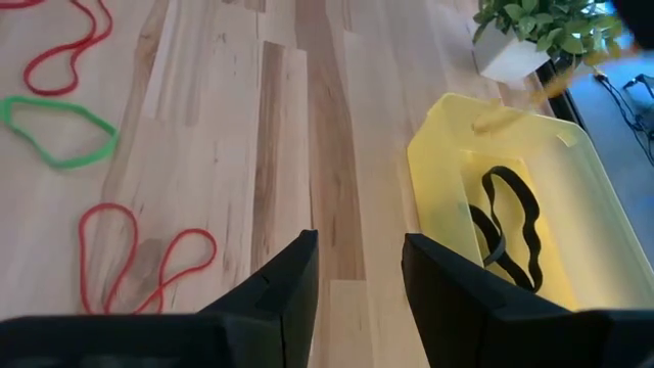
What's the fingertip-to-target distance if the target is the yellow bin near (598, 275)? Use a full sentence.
The straight-line distance between the gripper tips and the yellow bin is 0.337 metres.
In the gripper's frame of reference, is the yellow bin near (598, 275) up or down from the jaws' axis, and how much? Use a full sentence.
For the arm to point straight at the yellow bin near (598, 275), its up/down shift in the gripper's frame is 0.142 metres down.
